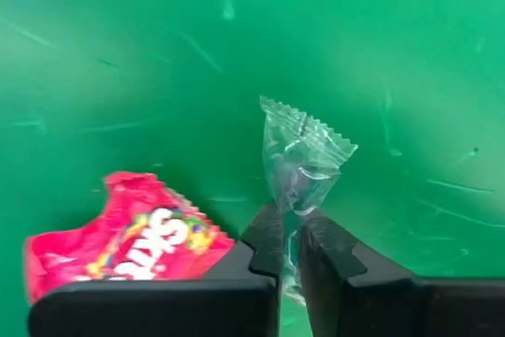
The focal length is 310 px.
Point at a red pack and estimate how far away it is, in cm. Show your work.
Pixel: (151, 240)
Opposite edges: (25, 244), (206, 217)
Size in the image = sqrt((206 - 25)**2 + (244 - 217)**2) = 183 px
Actual size ~ 6.8 cm
Distance = focal length * actual size / size in the image = 310 * 6.8 / 183 = 11.5 cm
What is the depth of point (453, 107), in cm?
10.9
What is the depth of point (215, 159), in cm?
11.7
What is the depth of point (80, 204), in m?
0.125
